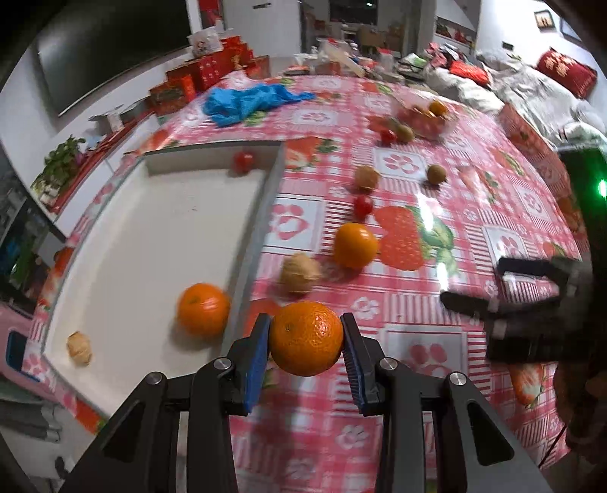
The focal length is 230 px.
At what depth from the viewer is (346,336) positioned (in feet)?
0.317

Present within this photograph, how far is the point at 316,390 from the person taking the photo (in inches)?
5.39

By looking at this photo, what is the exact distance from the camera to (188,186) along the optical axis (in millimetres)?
244

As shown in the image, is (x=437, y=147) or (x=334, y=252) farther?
(x=437, y=147)

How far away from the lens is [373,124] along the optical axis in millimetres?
329

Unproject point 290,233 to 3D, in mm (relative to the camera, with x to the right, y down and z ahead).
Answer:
(-13, -24, 207)

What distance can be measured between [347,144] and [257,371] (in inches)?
11.73

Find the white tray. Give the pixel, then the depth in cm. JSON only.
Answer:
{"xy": [159, 227], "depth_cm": 21.2}

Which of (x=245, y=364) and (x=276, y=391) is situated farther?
(x=276, y=391)

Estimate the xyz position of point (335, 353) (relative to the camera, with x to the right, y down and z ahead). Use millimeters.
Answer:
(13, 41, 96)

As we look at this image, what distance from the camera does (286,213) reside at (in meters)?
0.220

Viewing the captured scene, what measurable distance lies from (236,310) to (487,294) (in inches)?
8.29

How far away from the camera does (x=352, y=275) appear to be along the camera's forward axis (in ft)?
0.598

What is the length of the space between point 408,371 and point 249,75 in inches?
99.07

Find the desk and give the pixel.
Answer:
(436, 303)

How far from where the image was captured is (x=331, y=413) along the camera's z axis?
128mm

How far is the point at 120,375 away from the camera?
0.131 m

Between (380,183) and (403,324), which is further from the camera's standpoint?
(380,183)

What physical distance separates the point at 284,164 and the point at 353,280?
0.154 m
